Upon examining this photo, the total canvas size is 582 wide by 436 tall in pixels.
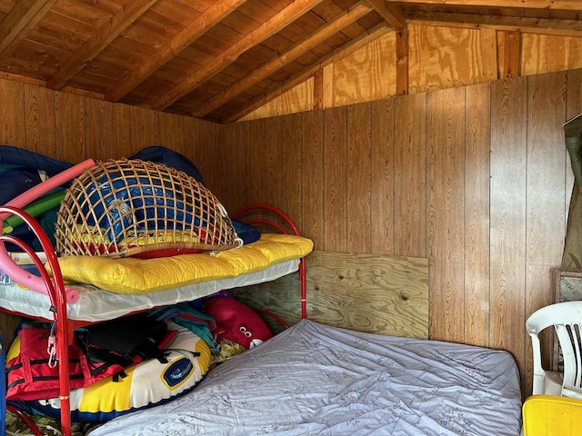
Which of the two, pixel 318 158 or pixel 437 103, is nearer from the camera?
pixel 437 103

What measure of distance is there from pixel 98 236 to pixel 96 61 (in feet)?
4.21

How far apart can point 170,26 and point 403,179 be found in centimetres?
169

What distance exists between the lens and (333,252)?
112 inches

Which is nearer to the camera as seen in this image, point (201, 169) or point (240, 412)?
point (240, 412)

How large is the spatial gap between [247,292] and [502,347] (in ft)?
6.24

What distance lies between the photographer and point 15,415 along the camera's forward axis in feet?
5.21

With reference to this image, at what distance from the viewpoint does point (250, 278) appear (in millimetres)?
2201

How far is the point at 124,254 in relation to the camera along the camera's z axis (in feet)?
5.39

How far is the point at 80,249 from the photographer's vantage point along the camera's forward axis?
5.30 feet

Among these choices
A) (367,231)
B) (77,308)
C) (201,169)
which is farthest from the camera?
(201,169)

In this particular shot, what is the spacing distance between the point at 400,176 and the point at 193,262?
1.48 metres

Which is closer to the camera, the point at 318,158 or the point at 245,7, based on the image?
the point at 245,7

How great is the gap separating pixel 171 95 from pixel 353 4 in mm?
1379

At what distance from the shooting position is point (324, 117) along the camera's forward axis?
2.86 meters

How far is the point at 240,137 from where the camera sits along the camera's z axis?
131 inches

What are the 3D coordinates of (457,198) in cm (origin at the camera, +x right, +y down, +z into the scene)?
(102, -12, 235)

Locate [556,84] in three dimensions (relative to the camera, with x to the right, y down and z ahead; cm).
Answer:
(142, -71, 206)

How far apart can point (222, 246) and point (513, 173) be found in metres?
1.67

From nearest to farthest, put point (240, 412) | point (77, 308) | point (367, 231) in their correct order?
point (77, 308) < point (240, 412) < point (367, 231)

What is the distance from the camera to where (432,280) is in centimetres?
245

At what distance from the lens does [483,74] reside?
2.35 metres

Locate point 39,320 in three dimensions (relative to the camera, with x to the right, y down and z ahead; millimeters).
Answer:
(-1208, 491, 1854)
